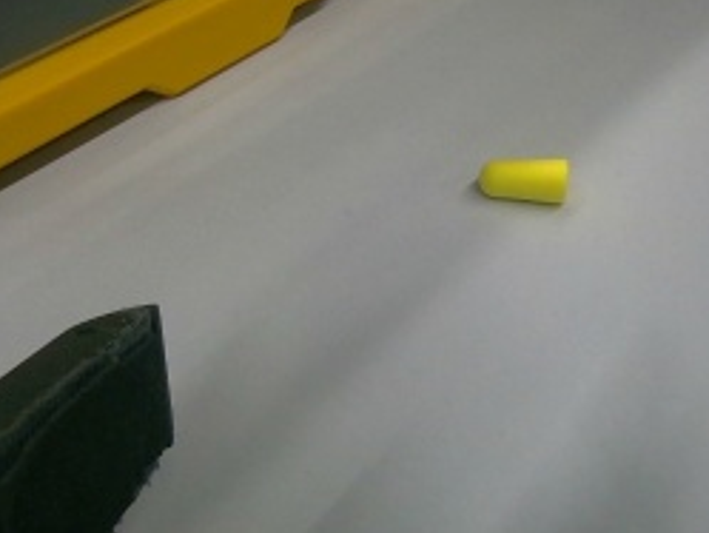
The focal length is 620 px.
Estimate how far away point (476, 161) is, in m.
0.194
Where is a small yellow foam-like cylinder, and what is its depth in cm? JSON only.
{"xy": [516, 180], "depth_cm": 17.5}
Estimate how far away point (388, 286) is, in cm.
16.6
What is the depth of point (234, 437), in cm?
14.1
